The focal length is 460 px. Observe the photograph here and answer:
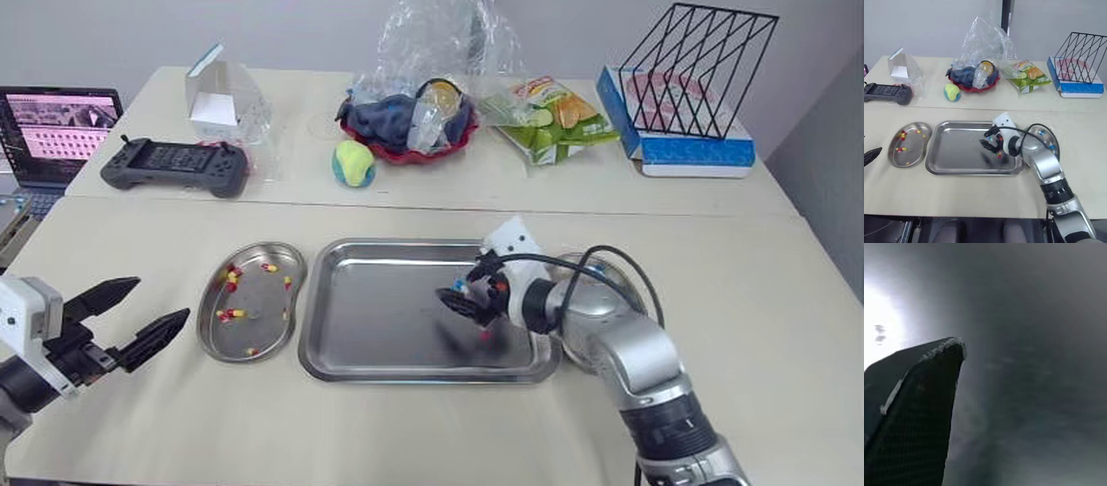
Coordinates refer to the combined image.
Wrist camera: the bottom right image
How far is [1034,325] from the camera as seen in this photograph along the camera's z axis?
0.137 meters

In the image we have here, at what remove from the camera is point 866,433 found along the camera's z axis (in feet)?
0.219

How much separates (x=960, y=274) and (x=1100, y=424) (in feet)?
0.227

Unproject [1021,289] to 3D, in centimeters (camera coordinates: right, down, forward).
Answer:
(1.1, -2.4, 14.5)

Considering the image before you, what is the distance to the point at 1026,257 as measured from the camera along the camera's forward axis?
0.497ft

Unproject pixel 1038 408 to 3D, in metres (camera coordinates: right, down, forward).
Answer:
(0.014, 0.012, 0.124)

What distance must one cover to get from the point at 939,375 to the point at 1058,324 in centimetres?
5.6

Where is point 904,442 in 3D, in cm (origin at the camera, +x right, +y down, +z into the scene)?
(-1.2, 1.2, 7.5)

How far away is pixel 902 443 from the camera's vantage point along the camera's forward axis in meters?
0.074

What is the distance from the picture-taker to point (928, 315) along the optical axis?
148 mm

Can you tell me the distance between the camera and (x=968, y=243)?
16.0 centimetres

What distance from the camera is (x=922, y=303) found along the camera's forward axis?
15.0 cm

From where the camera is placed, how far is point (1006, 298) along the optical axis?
14.4 cm

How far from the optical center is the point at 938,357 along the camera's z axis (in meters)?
0.089

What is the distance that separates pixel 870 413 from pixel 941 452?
24mm
